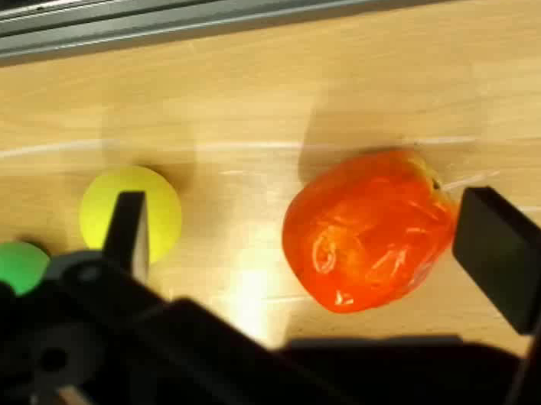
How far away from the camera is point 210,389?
0.079 meters

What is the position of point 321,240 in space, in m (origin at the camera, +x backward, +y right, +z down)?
(-0.264, 0.023, 0.018)

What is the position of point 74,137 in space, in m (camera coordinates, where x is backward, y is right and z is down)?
(-0.340, -0.122, -0.040)

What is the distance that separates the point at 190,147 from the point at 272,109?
57 mm

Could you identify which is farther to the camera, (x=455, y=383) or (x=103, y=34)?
(x=103, y=34)

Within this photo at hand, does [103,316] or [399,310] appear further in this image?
[399,310]

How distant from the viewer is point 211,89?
305 millimetres

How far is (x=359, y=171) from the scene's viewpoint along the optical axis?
270 mm

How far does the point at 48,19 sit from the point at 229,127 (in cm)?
13.3

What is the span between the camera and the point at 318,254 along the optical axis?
0.266 metres

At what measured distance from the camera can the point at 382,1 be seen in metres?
0.267

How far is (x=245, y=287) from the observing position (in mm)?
390

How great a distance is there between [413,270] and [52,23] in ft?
0.823

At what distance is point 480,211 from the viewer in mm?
159

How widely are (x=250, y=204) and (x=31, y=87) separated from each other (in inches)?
5.89

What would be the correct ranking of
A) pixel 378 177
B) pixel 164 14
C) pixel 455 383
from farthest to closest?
pixel 164 14
pixel 378 177
pixel 455 383

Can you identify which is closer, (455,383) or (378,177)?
(455,383)

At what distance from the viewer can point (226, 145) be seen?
0.324m

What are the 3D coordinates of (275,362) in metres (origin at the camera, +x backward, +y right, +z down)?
(-0.083, 0.001, 0.023)

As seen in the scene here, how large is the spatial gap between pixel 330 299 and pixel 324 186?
0.055 metres

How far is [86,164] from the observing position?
350 millimetres

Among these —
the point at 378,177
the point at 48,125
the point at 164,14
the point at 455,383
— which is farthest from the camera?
the point at 48,125

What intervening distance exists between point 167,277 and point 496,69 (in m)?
0.248
